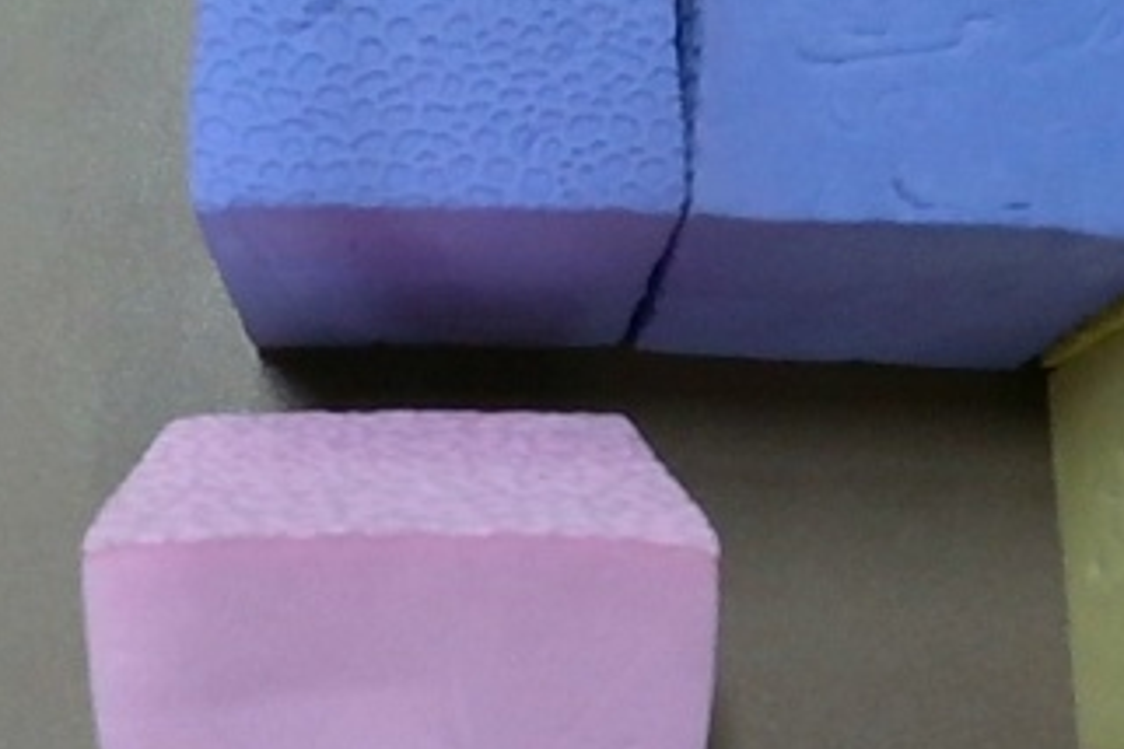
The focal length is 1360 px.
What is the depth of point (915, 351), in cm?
20.9
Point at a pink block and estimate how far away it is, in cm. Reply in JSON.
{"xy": [400, 649], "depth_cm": 12.4}
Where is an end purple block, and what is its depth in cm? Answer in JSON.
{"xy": [439, 127], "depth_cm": 16.1}
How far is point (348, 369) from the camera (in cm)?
21.7
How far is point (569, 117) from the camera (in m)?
0.161
